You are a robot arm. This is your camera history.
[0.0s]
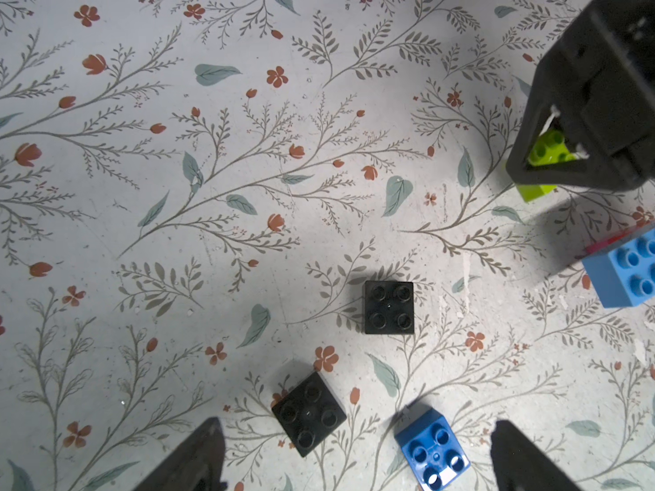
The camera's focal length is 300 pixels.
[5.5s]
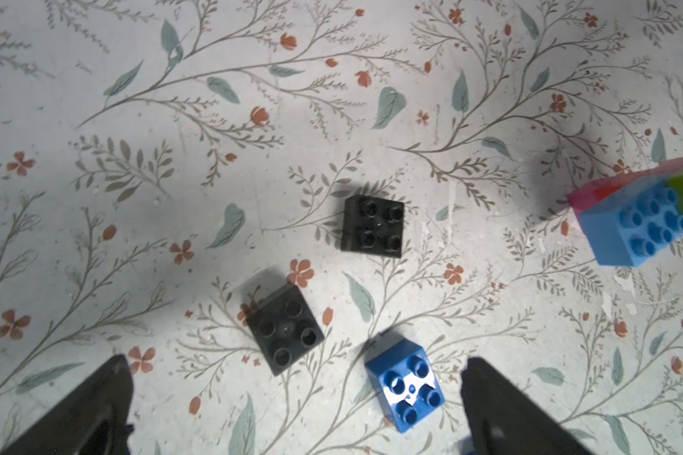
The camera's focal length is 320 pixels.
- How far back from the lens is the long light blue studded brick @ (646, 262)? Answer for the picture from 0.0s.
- 6.7 inches
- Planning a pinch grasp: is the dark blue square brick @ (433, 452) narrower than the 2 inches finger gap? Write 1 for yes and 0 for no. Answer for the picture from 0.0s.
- 1
